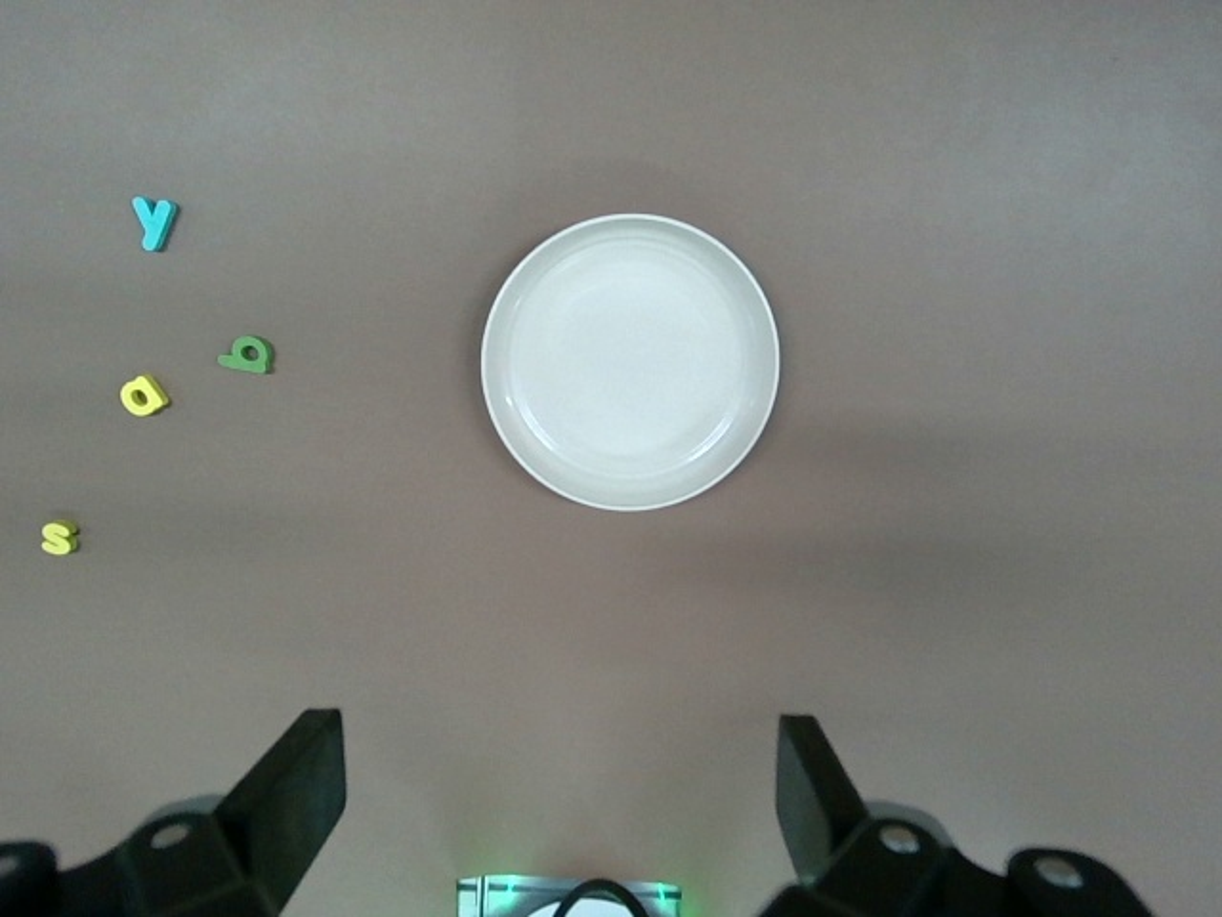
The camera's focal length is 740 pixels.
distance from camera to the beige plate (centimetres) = 50.8
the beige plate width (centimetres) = 19.9
